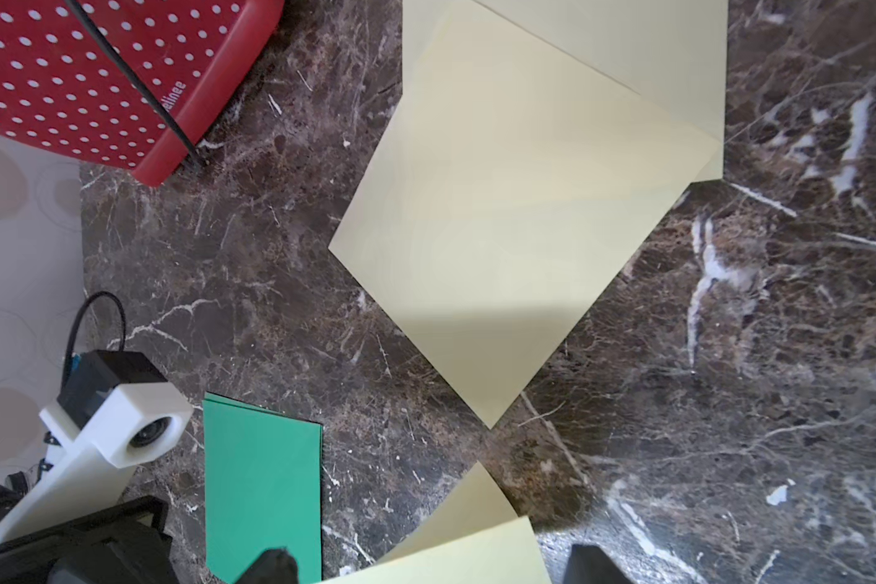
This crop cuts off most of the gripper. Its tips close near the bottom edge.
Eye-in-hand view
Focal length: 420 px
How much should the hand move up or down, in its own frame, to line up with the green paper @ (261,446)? 19.4 cm down.
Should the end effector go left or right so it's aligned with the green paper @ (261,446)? Left!
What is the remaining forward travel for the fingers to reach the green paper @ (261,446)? 26.1 cm forward.
